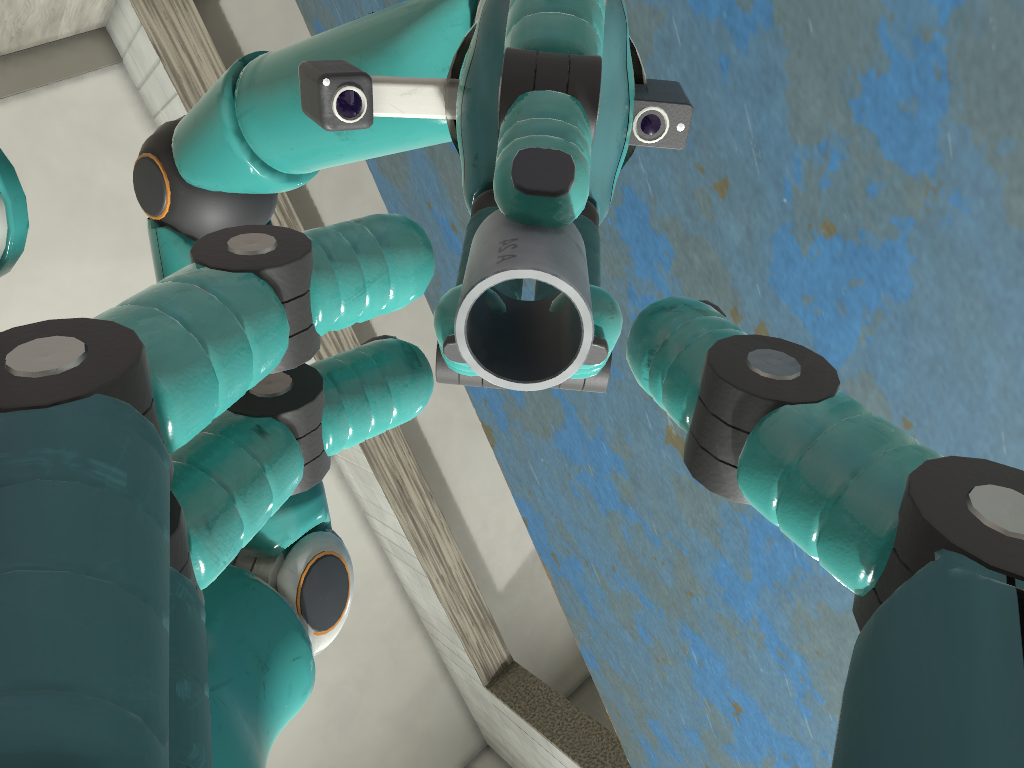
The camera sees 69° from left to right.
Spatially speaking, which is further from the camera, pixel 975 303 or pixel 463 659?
pixel 463 659

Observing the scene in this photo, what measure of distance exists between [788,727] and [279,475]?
872mm

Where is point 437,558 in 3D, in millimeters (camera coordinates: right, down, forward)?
(-211, 494, 2093)

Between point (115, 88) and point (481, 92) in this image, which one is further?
point (115, 88)

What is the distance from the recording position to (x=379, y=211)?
210.0cm

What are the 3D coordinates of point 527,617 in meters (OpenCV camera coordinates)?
(0.054, 0.816, 2.583)

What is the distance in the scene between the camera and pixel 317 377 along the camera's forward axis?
0.383 feet

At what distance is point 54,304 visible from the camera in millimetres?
1765

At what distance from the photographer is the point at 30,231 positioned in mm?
1722

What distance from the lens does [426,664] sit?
2485mm

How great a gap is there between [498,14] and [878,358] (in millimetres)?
368

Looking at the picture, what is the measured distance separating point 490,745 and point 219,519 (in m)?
2.856

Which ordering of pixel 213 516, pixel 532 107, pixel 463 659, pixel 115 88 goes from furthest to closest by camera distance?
pixel 463 659 → pixel 115 88 → pixel 532 107 → pixel 213 516

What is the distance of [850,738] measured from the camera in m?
0.064

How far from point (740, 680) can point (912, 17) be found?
28.48 inches

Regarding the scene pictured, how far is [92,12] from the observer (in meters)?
1.604

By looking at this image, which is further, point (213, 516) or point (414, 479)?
point (414, 479)

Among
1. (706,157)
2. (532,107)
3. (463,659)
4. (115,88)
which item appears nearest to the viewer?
(532,107)

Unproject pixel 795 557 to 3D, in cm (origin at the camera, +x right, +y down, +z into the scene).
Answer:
(25.0, 15.3, 65.1)

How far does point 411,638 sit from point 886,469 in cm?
252.4

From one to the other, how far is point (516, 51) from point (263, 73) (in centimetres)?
33.3

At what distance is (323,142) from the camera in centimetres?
41.2

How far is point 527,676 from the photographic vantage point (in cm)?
221.3
